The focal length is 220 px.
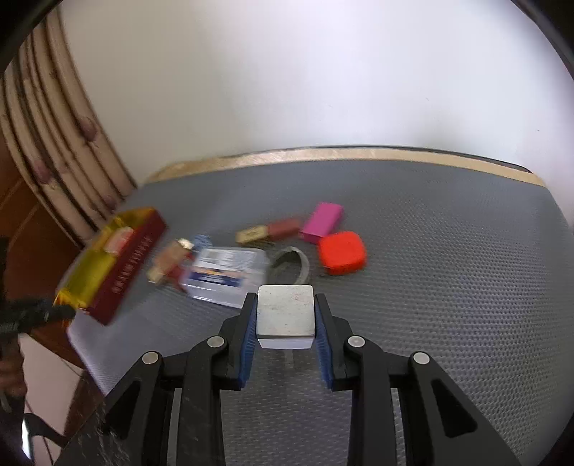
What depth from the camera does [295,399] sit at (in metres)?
0.152

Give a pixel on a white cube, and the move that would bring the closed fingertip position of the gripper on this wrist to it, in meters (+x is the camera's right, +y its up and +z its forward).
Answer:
(286,312), offset (-0.001, 0.002, -0.023)

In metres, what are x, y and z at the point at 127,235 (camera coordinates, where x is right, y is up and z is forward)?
(-0.326, 0.016, 0.370)

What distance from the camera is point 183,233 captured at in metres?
0.363

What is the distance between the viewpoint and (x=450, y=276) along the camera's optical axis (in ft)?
0.596

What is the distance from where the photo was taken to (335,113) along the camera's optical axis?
1.290 feet

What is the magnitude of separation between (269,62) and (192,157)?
1.342ft

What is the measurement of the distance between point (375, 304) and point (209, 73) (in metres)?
0.571

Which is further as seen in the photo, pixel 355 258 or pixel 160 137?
pixel 160 137

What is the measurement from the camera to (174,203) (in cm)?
46.4

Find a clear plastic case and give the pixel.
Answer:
(225, 274)

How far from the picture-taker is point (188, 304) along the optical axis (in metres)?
0.252

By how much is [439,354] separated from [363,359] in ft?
0.461

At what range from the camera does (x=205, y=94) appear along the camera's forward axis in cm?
44.0

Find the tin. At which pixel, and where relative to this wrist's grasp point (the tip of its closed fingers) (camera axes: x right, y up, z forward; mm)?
(136, 258), offset (-261, 11, 192)

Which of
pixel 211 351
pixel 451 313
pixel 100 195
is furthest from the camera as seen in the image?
pixel 100 195

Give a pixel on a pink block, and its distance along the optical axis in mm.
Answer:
(323, 222), 263 mm

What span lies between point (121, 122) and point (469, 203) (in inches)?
41.59

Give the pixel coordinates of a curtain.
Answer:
(53, 143)

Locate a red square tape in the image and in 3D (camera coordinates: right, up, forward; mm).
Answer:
(342, 252), at (58, -10, 222)

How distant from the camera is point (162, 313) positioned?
0.826 ft

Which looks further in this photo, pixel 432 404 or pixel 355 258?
pixel 355 258

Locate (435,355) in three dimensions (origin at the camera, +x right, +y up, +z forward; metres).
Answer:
(0.128, -0.096, 0.140)
